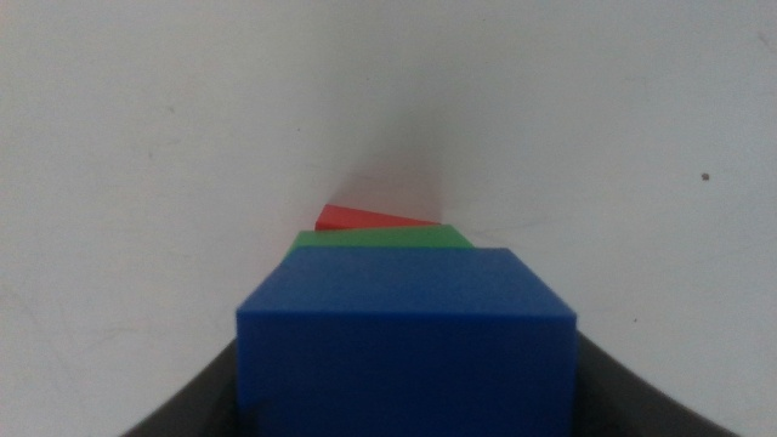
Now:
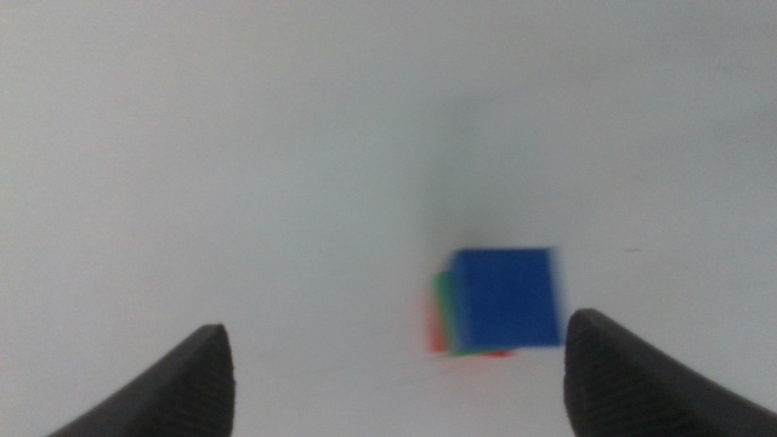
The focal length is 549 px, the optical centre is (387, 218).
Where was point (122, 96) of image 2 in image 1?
out of view
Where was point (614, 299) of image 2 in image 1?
[639, 244]
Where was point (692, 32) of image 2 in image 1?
out of view
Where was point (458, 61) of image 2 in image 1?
out of view
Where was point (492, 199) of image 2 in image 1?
[464, 31]
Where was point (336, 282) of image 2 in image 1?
[143, 159]
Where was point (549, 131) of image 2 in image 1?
out of view
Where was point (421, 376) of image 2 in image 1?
hidden
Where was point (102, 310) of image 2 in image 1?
out of view
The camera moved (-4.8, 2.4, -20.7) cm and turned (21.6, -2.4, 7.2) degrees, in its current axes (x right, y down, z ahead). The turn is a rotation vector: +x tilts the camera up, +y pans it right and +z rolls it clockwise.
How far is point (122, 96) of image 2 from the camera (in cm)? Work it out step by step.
In image 1: out of view, so can't triangulate
Depth by eye ≈ 46.0 cm
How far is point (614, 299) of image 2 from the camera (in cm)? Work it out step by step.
In image 1: (639, 244)
Lens distortion: small
With the camera's turn undone = (639, 244) rotated by (-21.6, 2.4, -7.2) degrees = (706, 430)
Shift in y = 430 - 299 = 131 px
Pixels from centre = 430 - 218 = 212 px
Depth = (focal length * move down - pixels from centre * move ahead) / shift = (549 * 2.4 - 212 * (-20.7)) / 131 = (1317.6 - (-4388.4)) / 131 = 5706 / 131 = 43.6 cm
